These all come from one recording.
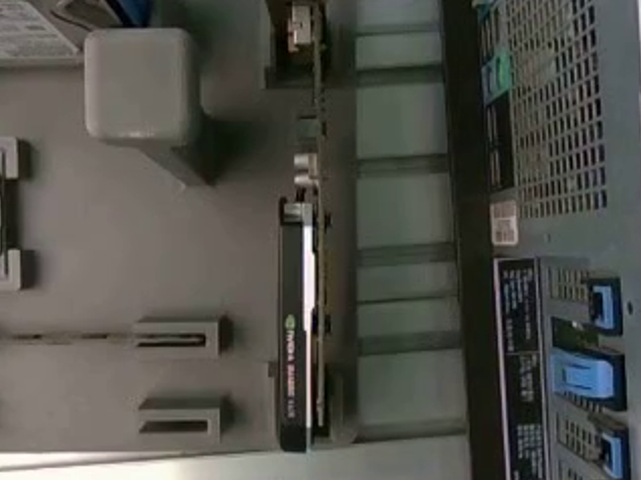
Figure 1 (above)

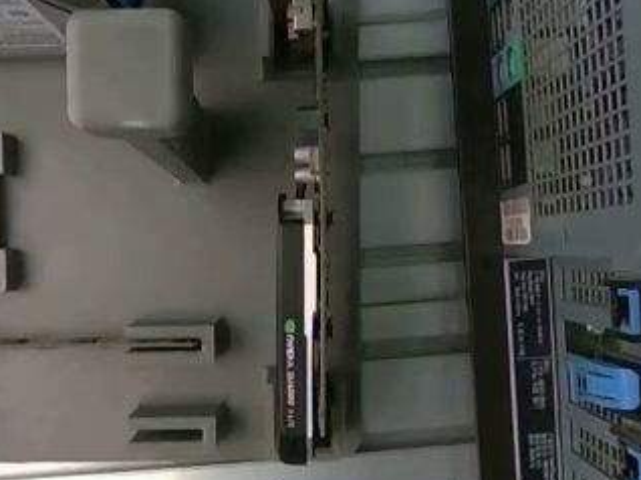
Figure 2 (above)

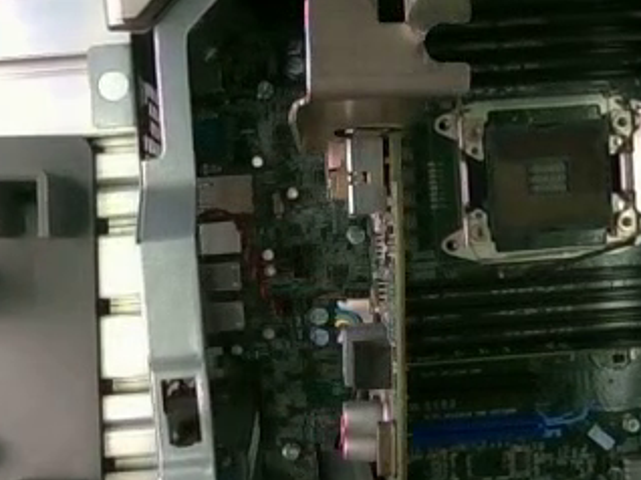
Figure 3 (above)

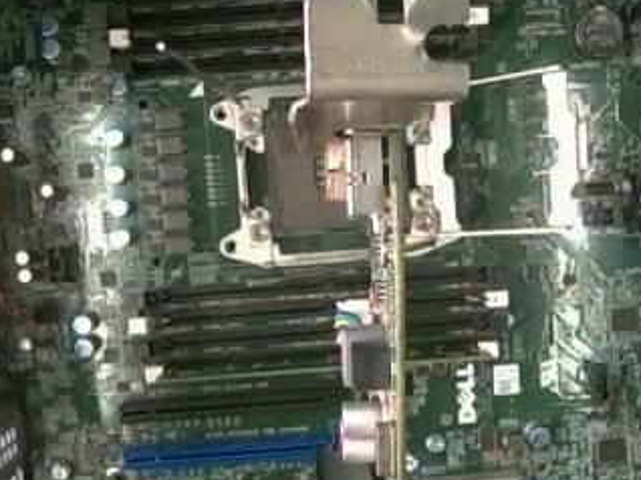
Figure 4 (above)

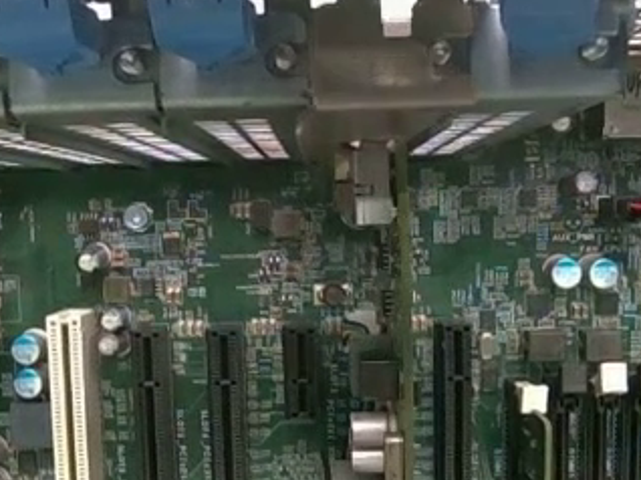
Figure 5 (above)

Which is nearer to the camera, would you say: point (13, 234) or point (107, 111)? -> point (107, 111)
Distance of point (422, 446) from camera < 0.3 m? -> yes
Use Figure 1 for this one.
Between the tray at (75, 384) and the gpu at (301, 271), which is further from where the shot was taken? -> tray
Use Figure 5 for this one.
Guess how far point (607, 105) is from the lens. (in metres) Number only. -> 0.198
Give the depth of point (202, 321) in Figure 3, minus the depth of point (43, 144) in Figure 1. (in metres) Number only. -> -0.124
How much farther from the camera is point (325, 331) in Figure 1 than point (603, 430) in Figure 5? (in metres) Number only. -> 0.068
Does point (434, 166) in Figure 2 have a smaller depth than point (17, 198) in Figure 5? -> no
